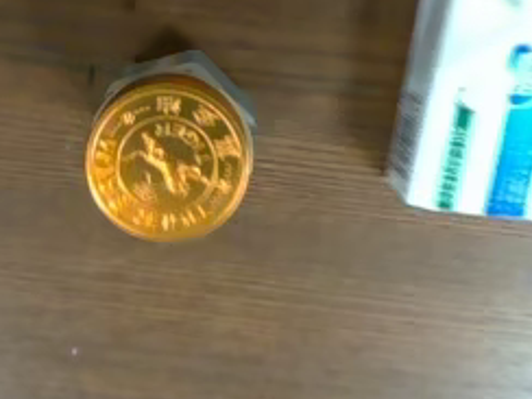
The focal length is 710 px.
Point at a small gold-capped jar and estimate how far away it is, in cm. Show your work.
Location: (171, 147)
Edge pixels: (88, 146), (251, 146)
Size in the image = 251 − 88 = 163 px
True size ≈ 3.8 cm
Depth = focal length × true size / size in the image = 710 × 3.8 / 163 = 16.6 cm
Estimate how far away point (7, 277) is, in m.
0.221
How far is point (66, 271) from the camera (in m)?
0.222
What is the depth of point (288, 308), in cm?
23.1
